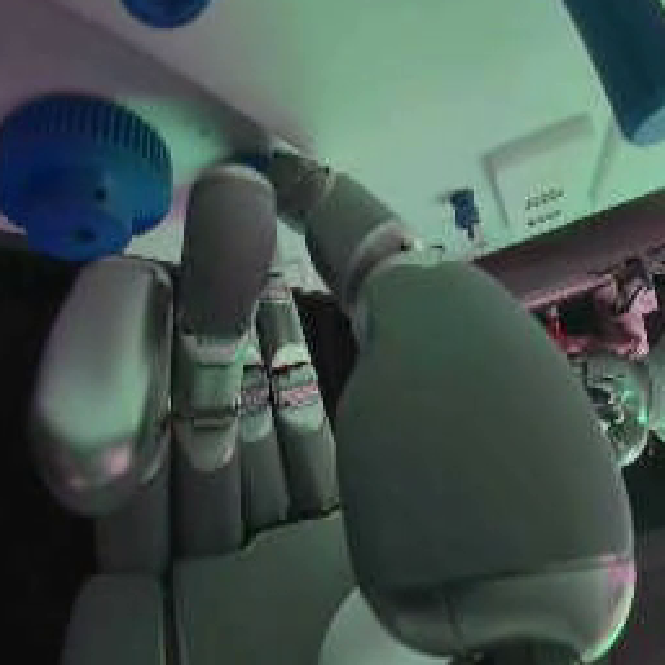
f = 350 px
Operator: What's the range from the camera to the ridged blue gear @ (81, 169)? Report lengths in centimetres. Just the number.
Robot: 7.9
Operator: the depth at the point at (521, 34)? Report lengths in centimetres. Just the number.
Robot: 7.0
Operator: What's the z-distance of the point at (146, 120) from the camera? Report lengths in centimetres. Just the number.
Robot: 8.7
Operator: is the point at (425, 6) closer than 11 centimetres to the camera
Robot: yes
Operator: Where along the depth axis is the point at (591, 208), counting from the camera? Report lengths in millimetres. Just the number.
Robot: 223
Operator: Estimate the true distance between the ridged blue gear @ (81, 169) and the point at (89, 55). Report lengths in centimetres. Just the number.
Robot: 2.7
